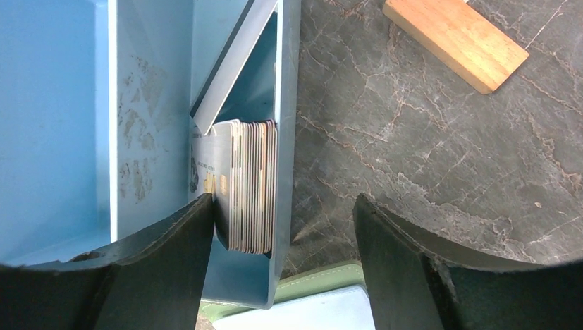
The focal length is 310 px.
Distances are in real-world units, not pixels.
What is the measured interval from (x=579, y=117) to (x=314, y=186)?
0.149m

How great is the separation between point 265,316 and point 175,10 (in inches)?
7.15

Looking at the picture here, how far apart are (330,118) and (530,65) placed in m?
0.112

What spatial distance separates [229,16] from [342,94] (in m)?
0.085

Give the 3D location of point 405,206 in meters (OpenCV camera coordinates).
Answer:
(0.069, 0.025, 0.184)

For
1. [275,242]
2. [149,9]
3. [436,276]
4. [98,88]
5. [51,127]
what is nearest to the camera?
[436,276]

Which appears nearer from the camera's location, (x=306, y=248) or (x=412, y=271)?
(x=412, y=271)

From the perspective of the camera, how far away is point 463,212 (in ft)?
0.586

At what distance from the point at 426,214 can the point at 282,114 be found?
11.2cm

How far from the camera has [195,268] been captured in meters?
0.113

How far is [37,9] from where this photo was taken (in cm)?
16.2

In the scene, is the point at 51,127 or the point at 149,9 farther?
the point at 51,127

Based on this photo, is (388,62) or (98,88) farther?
(98,88)

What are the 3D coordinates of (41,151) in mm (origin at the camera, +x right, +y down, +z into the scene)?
(-141, -8, 169)

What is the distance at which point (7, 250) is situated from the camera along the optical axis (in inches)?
6.05

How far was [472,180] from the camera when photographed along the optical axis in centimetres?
17.7

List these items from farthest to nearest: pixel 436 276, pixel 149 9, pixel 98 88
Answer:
pixel 98 88, pixel 149 9, pixel 436 276

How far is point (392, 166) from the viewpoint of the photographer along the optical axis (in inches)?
7.22

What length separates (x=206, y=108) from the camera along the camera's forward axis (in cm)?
16.7

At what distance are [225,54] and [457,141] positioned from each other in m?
0.146

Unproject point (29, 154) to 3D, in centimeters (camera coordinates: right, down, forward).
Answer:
(-14.3, -0.6, 16.3)

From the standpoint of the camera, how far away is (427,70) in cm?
17.6

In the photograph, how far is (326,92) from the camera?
187mm
